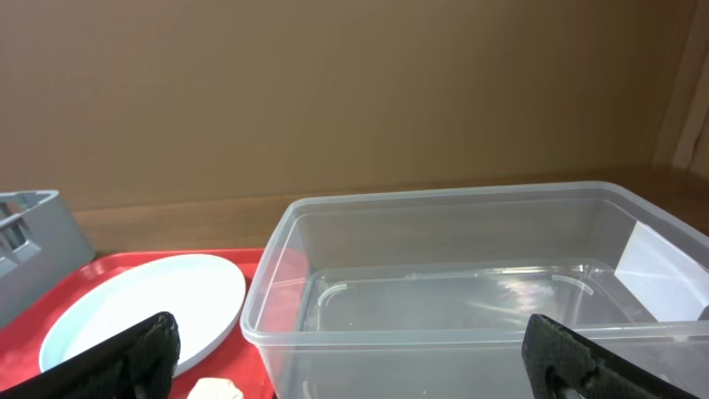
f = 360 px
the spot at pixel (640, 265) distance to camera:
299 millimetres
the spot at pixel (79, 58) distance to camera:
540 millimetres
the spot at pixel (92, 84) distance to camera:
556 millimetres
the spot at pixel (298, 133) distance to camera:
585 millimetres
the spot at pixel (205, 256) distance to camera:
420 millimetres
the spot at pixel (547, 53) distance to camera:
522 millimetres
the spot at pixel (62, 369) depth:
63 millimetres
